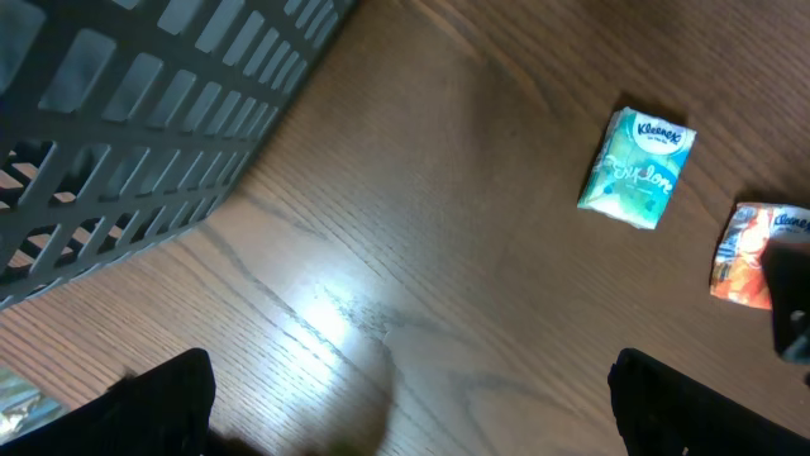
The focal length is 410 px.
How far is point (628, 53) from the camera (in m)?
0.304
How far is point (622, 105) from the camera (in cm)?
30.8
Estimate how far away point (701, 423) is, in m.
0.067
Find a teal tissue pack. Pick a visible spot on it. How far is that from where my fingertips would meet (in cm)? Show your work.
Where the fingertips would meet: pixel (404, 374), depth ≈ 9.5 cm
Teal tissue pack: pixel (648, 143), depth ≈ 28.0 cm
Forward = object depth - fingertip depth = 28.0 - 9.5 = 18.5 cm
Right of the fingertips ≈ 16.6 cm
Down from the fingertips ≈ -9.2 cm
Distance = sqrt(forward^2 + right^2 + down^2) = sqrt(18.5^2 + 16.6^2 + (-9.2)^2) = 26.5 cm
